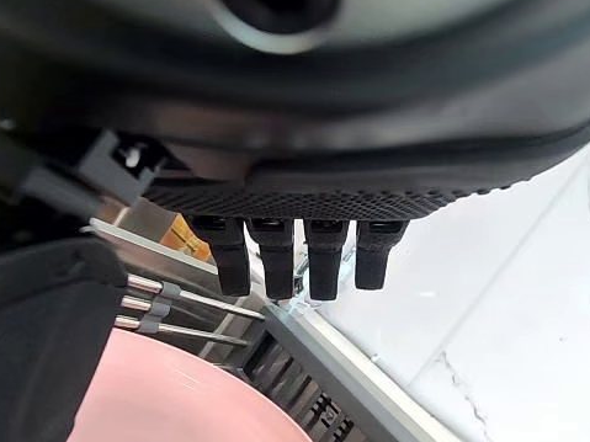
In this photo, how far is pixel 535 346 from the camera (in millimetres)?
355

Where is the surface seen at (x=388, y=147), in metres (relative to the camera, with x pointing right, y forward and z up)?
(0.015, 0.061, 0.012)

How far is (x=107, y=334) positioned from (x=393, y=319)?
433 millimetres

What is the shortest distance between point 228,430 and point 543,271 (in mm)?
346

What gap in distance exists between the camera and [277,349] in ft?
1.18

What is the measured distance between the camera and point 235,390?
0.27 m

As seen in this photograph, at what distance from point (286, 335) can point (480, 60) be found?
0.34 meters

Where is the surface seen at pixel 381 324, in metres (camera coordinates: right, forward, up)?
(0.112, 0.465, -0.136)

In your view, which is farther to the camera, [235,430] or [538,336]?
[538,336]

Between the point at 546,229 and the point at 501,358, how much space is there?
14.7cm

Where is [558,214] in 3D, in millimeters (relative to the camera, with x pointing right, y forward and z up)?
(282, 382, 6)

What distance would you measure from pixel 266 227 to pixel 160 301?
228 mm

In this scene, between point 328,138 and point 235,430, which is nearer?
point 328,138

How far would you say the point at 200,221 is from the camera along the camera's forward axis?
115mm

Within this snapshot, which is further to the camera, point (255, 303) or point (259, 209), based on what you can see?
point (255, 303)

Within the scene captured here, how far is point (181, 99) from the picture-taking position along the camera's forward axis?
2.09 inches

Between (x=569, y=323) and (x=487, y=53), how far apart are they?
40.4 centimetres

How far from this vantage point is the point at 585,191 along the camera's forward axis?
1.229 feet

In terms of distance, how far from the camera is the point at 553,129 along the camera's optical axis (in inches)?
2.34

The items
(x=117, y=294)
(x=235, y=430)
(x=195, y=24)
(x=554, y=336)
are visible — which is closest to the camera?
(x=195, y=24)

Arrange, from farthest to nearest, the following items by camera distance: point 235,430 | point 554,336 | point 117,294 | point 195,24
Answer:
point 554,336
point 235,430
point 117,294
point 195,24

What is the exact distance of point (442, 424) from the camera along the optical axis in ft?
1.24

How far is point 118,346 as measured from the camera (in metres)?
0.26
